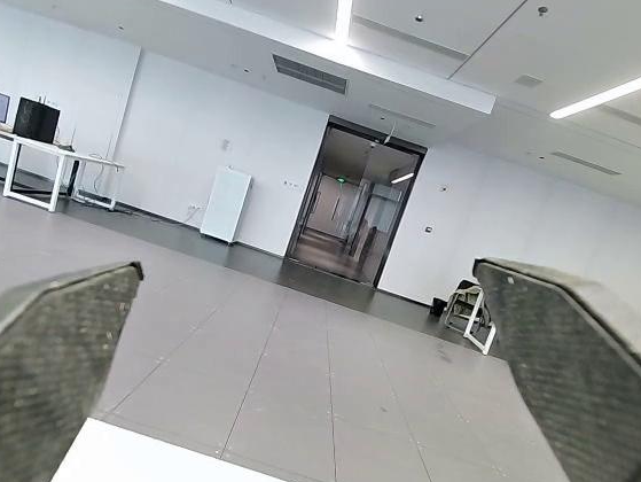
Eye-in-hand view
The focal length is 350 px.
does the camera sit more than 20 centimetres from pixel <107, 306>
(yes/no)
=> no
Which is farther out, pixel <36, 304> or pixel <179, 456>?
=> pixel <179, 456>
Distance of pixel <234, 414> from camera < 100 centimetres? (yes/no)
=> no
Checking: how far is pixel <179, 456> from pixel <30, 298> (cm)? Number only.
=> 42.4
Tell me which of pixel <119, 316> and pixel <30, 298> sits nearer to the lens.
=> pixel <30, 298>
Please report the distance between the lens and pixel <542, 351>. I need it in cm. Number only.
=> 6.6
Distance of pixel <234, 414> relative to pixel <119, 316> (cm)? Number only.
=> 175.4
